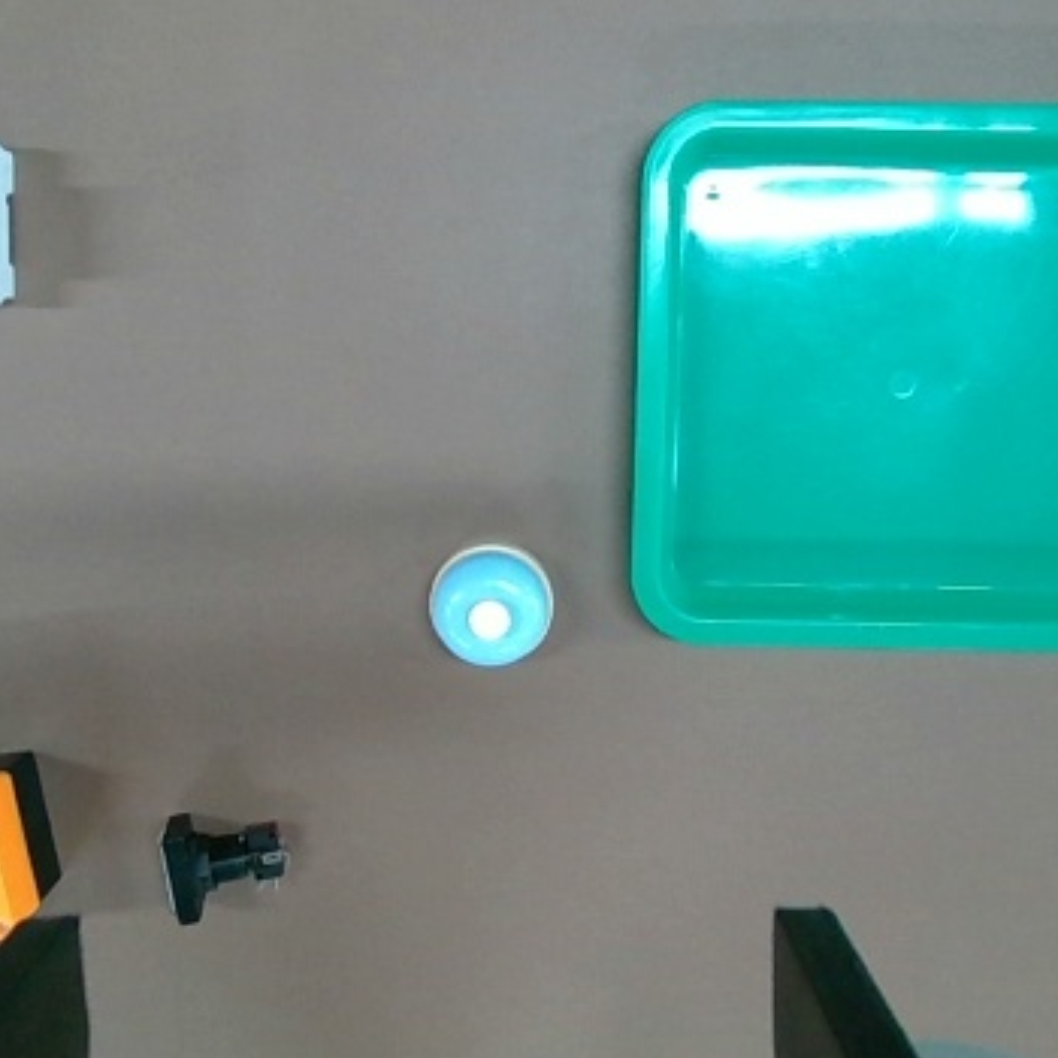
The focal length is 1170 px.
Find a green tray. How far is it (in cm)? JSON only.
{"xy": [986, 364], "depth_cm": 58.8}
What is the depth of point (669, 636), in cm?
58.8
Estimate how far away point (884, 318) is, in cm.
58.6
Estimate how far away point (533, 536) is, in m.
0.610
